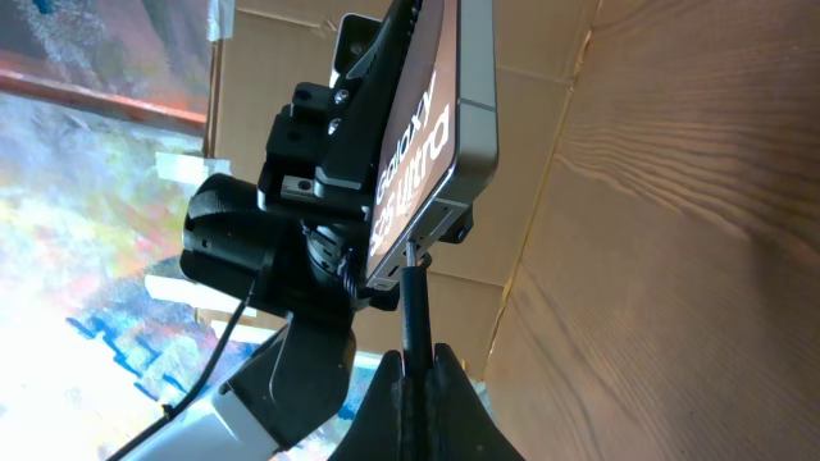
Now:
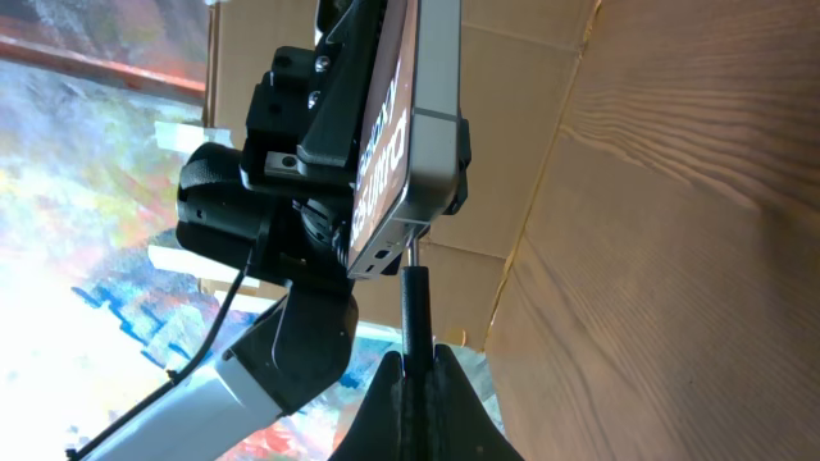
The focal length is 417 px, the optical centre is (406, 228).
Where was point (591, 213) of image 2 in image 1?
[586, 241]
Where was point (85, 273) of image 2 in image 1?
[80, 303]
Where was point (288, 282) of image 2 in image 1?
[289, 313]
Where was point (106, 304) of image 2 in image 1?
[101, 334]
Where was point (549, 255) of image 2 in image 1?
[546, 283]
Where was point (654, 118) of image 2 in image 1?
[644, 149]
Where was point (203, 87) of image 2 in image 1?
[204, 119]
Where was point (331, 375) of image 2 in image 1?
[329, 408]
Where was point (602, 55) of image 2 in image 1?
[593, 88]
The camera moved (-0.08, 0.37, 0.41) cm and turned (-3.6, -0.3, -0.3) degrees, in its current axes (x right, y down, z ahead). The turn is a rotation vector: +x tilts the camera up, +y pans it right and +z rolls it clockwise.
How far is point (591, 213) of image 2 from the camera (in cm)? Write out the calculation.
Match in image 1: (586, 241)
Lens distortion: small
Corrected for the turn = (586, 241) rotated by (3.6, 0.3, 0.3) degrees = (589, 216)
Parallax in y = 216 - 213 = 3 px, too small to triangulate
Depth ~ 52.1 cm
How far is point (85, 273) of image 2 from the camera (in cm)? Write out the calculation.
Match in image 1: (80, 303)
Lens distortion: small
Corrected for the turn = (80, 303) rotated by (3.6, 0.3, 0.3) degrees = (86, 274)
Parallax in x = 86 - 85 = 1 px, too small to triangulate
Depth ~ 87.5 cm
